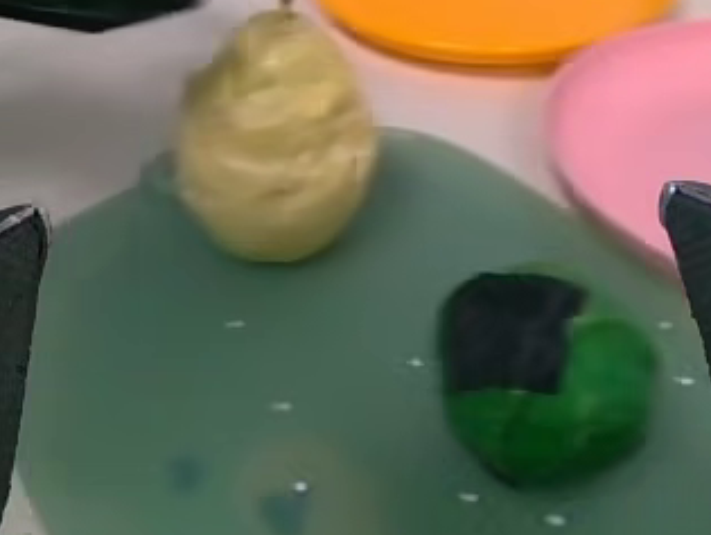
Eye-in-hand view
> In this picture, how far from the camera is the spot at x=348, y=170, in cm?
Somewhere near 28.7 centimetres.
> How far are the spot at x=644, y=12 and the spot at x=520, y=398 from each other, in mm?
Approximately 304 millimetres.
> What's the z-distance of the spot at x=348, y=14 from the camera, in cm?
I'd say 44.9 centimetres.
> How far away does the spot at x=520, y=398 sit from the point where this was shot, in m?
The depth is 0.223 metres.
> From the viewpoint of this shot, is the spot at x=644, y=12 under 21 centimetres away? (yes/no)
no
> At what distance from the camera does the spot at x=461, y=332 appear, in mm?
Its depth is about 237 millimetres.
